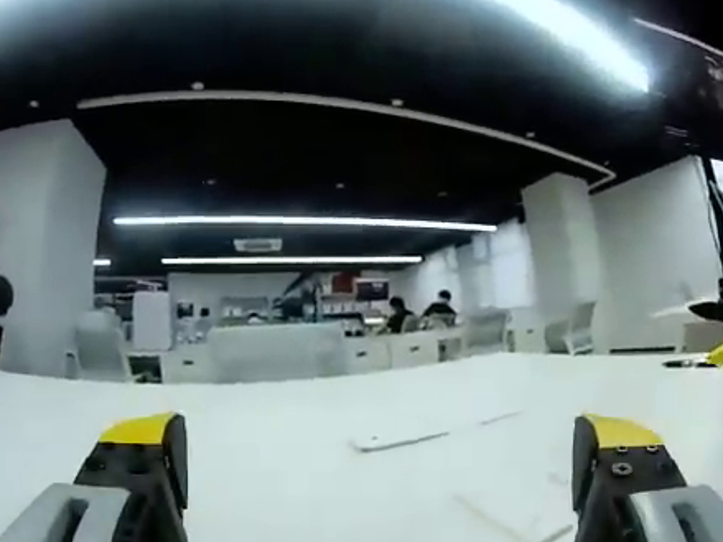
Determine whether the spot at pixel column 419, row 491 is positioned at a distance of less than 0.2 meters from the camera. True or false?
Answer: False.
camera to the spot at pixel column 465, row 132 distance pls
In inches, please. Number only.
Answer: 126.5
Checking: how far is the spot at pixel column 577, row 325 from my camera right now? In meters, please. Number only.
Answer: 3.017
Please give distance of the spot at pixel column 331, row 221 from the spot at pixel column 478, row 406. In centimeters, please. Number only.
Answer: 449.1
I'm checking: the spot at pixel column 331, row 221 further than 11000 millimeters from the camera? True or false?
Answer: False.
